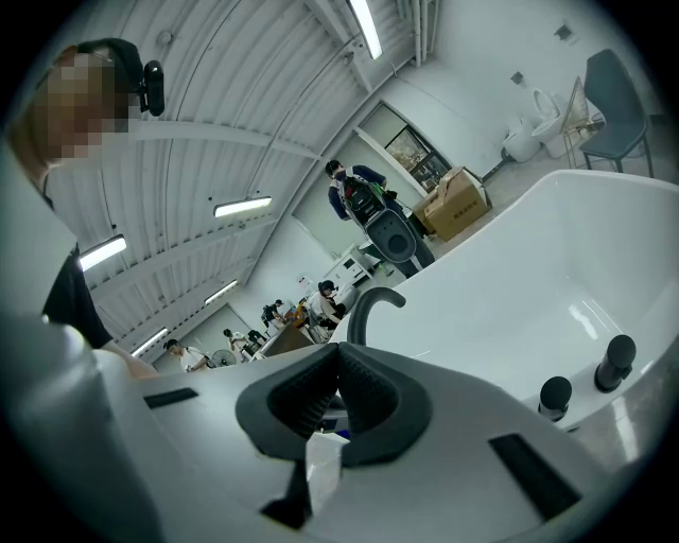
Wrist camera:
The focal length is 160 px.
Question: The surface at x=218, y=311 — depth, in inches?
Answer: 159.8

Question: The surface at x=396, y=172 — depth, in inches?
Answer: 114.9

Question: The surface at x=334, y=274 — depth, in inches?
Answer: 144.9

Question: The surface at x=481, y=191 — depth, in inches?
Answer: 58.4

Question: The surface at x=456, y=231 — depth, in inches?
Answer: 73.3

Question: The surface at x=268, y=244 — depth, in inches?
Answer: 173.3

